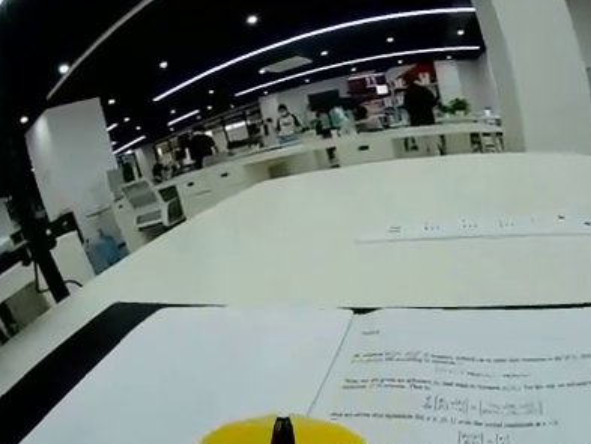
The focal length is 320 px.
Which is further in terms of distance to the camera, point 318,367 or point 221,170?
point 221,170

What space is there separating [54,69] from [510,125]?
5.03 metres

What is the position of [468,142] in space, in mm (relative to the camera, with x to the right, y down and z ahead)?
(2473, -1250, 4025)

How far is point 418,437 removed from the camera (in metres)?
0.09

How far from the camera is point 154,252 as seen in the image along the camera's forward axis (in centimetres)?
51.4

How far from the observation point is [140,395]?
0.16 meters

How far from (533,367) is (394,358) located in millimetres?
71

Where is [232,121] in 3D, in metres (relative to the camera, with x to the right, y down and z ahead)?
(-1.191, -2.009, 5.943)

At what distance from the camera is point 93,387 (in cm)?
17.1

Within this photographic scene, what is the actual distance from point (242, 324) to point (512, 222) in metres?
0.29

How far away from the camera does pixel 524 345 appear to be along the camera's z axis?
11.9cm

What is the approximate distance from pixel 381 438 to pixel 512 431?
5.4 centimetres

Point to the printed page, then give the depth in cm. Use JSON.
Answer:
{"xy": [506, 411], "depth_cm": 8.9}

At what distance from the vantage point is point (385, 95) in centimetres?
454.6

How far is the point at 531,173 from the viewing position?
1.556ft

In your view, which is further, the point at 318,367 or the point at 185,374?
the point at 185,374

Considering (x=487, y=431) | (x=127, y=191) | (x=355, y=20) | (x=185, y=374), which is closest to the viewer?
(x=487, y=431)

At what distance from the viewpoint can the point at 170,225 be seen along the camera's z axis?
291.9 cm
